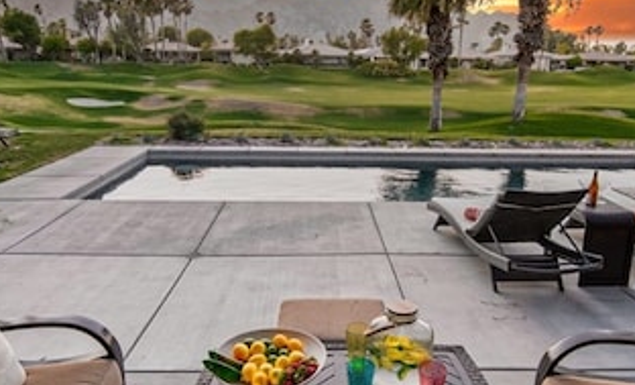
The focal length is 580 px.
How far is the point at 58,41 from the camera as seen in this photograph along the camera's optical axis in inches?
1581

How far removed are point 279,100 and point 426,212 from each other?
1936cm

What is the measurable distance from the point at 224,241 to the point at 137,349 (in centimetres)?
211

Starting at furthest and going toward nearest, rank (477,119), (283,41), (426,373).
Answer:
(283,41) → (477,119) → (426,373)

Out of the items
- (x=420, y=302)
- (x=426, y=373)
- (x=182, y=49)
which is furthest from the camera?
(x=182, y=49)

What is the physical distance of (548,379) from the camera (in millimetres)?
2117

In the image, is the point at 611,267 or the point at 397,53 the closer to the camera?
the point at 611,267

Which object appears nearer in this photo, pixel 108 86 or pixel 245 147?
pixel 245 147

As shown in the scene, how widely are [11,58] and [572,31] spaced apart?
5452 cm

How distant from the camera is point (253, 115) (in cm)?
2148

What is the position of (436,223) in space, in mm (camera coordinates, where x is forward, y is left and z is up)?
(5644, -1189, -311)

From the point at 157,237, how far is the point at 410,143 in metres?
7.25

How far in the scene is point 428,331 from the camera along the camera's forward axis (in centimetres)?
191

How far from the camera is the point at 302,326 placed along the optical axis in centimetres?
272

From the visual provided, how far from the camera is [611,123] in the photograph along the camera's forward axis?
17432 mm

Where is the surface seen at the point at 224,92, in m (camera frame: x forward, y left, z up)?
(28.37, 4.34, 4.67)

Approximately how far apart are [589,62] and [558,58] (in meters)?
5.58

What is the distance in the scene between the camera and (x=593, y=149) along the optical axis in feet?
36.9

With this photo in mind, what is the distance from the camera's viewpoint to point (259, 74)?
34638 millimetres

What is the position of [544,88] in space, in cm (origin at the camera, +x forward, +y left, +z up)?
(2956, -1170, 526)

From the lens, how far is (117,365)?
2273mm

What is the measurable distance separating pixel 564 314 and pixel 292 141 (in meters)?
8.59

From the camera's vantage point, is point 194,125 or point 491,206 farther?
point 194,125
